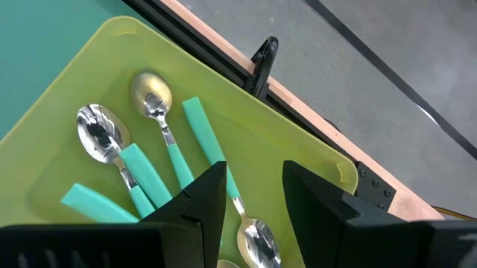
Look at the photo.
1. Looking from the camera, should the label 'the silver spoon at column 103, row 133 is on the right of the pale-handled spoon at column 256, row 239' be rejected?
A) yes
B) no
A)
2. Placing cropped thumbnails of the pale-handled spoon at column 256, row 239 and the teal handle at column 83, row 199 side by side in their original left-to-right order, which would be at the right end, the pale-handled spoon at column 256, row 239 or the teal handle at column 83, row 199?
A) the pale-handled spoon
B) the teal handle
A)
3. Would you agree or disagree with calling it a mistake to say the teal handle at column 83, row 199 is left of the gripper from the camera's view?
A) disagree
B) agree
A)
